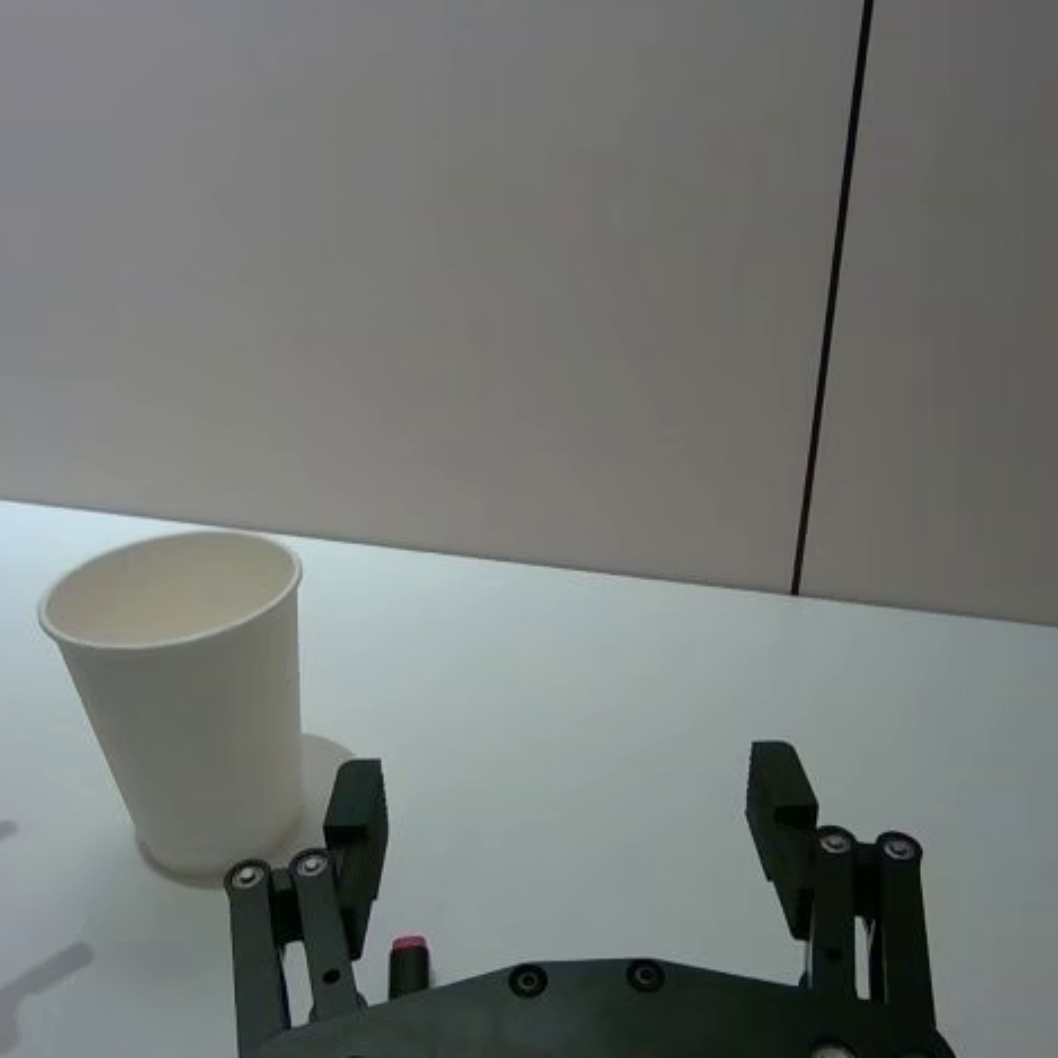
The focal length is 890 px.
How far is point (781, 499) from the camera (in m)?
0.506
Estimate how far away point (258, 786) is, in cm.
32.4
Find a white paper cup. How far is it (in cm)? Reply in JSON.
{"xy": [181, 702], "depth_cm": 28.8}
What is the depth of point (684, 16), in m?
0.421
